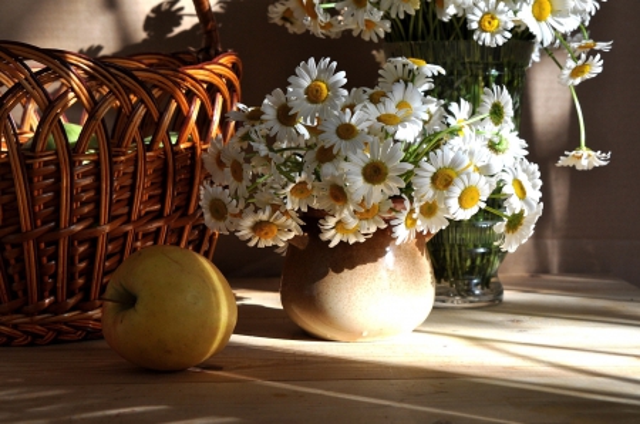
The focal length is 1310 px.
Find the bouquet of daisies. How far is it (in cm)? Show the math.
Position in the image: (369, 160)
Edges: (206, 165), (536, 165)
Apparent span = 536 - 206 = 330 px
Physical span: about 19.7 cm
Depth = focal length * physical span / apparent span = 1310 * 19.7 / 330 = 78.2 cm
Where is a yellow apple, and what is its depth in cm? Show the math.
Position in the image: (168, 309)
Edges: (103, 308), (236, 309)
Apparent span = sqrt((236 - 103)^2 + (309 - 308)^2) = 133 px
Physical span: about 7.7 cm
Depth = focal length * physical span / apparent span = 1310 * 7.7 / 133 = 75.8 cm
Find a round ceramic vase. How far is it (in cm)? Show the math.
Position in the image: (357, 286)
Edges: (280, 285), (434, 288)
Apparent span = sqrt((434 - 280)^2 + (288 - 285)^2) = 154 px
Physical span: about 9.6 cm
Depth = focal length * physical span / apparent span = 1310 * 9.6 / 154 = 81.7 cm
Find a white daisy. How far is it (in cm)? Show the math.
Position in the image: (376, 171)
Edges: (353, 197), (401, 144)
Apparent span = sqrt((401 - 353)^2 + (197 - 144)^2) = 72 px
Physical span: about 4.1 cm
Depth = focal length * physical span / apparent span = 1310 * 4.1 / 72 = 74.6 cm
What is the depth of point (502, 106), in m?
0.83
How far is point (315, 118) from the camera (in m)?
0.78
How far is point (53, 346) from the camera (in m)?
0.83
